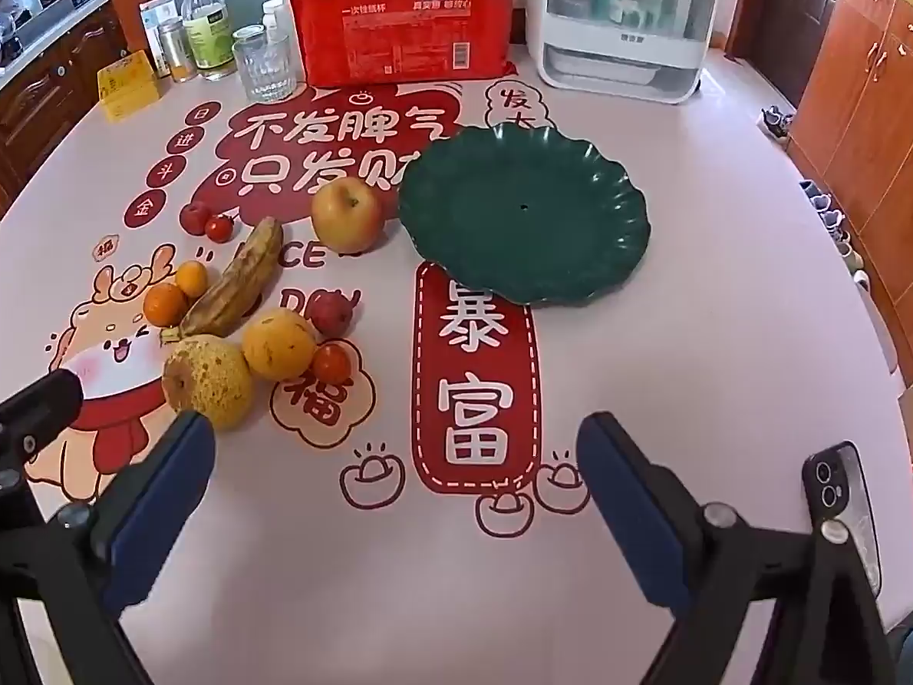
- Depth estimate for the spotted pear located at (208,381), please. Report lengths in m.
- 0.294 metres
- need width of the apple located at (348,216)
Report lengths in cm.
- 6.4 centimetres
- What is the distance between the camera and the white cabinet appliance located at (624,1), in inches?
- 18.6 inches
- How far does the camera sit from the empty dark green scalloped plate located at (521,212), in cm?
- 43.4 centimetres
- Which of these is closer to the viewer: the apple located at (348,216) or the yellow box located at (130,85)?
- the apple
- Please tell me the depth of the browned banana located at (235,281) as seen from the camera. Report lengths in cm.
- 37.4 centimetres
